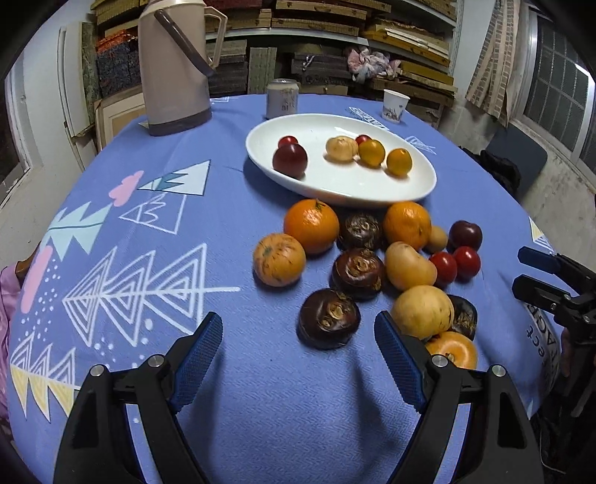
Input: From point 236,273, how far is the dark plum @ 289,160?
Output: ~5.3 inches.
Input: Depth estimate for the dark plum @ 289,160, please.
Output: ~9.1 inches.
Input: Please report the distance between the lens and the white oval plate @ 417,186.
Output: ~10.2 inches.
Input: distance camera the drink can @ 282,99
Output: ~14.6 inches.
